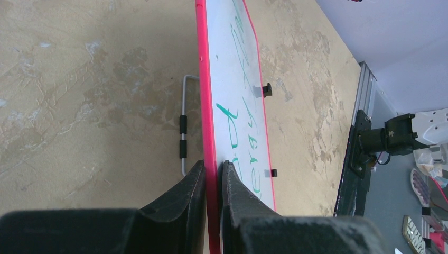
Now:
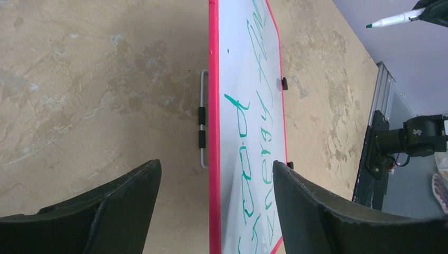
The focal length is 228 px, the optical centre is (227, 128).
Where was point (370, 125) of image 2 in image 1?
[353, 124]
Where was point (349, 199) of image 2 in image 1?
[333, 198]
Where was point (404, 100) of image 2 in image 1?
[385, 99]
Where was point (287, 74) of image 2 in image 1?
[272, 77]
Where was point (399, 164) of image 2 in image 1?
[380, 162]
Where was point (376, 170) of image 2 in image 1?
[360, 168]
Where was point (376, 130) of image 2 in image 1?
[359, 129]
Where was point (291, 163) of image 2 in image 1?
[274, 170]
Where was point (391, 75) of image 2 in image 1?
[372, 75]
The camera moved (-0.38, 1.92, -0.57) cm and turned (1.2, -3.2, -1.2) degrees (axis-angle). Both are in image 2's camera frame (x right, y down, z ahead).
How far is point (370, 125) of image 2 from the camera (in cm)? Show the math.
Same point in image 1: (353, 124)
Lens distortion: small
Without the rotation = (353, 124) rotated by (-1.2, 3.2, 1.2) degrees = (370, 132)
Parallax in y = 132 − 125 = 7 px, too small to triangulate
Estimated depth ≈ 62.8 cm
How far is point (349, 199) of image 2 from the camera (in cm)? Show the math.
Same point in image 1: (333, 198)
Lens distortion: small
Without the rotation = (333, 198) rotated by (-1.2, 3.2, 1.2) degrees = (348, 208)
Parallax in y = 208 − 199 = 9 px, too small to triangulate
Estimated depth ≈ 51.7 cm
